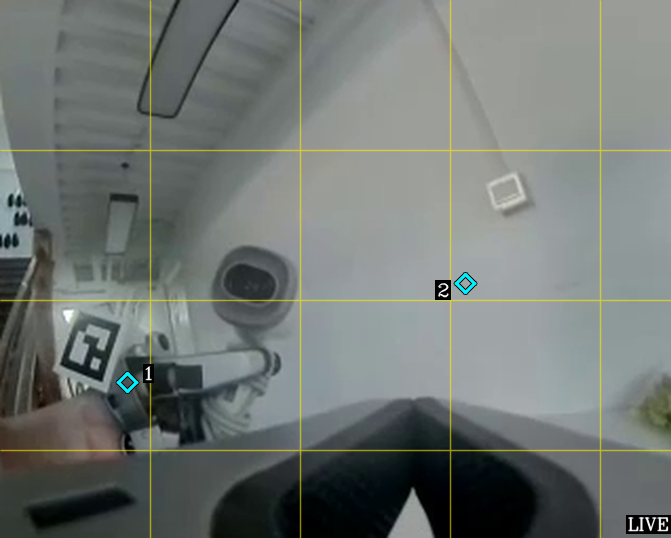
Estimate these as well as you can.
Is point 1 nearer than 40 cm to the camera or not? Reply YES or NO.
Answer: YES
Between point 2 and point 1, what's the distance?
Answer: 78.8 cm
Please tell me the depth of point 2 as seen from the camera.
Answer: 83.0 cm
